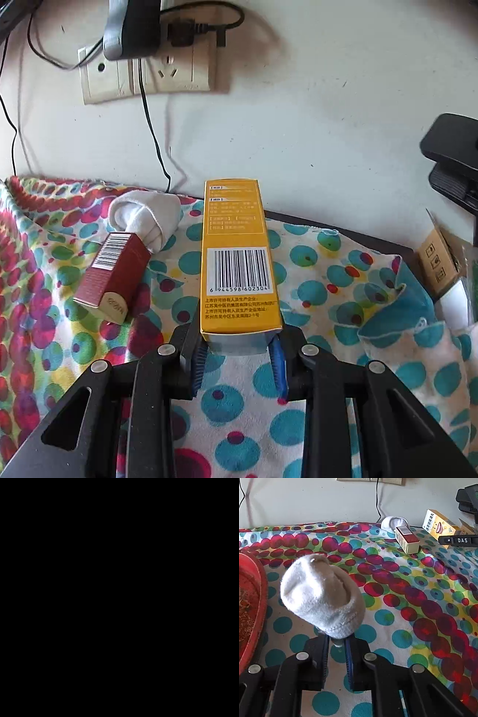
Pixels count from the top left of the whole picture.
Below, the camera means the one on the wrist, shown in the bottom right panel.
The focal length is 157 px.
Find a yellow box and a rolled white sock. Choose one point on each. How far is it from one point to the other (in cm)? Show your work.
Yellow box: at (437, 526), depth ~ 26.5 cm
Rolled white sock: at (322, 592), depth ~ 8.0 cm
Offset across the image ~ 25.8 cm
Depth offset = 26.5 - 8.0 = 18.5 cm
Straight-line distance = sqrt(offset across the image**2 + depth offset**2) = sqrt(25.8**2 + 18.5**2) = 31.7 cm
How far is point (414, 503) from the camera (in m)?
0.359
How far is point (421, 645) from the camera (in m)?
0.149
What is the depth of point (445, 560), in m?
0.269
